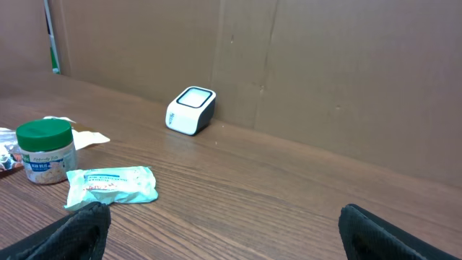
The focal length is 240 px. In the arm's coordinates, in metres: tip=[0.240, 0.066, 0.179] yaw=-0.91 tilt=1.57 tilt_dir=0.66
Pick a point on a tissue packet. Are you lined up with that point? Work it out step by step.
Tissue packet: at (120, 185)
Spot straight below the gripper: below the image
Gap right in the image: about -0.138 m
Gap up in the image: about 0.206 m
Image right, in the arm's axes = (cos(yaw), sin(yaw)) = (cos(-0.91), sin(-0.91)) = (0.614, -0.790)
Image up, in the arm's axes = (-sin(yaw), cos(yaw)) = (0.790, 0.614)
Move = gap right * image right + gap up * image up = -0.138 * (0.614, -0.790) + 0.206 * (0.790, 0.614) = (0.078, 0.236) m
Target = tip + move = (0.240, 0.066) + (0.078, 0.236) = (0.318, 0.302) m
Length of the move = sqrt(0.078^2 + 0.236^2) = 0.249 m
Lined up (within 0.02 m)? 0.249 >= 0.02, so no
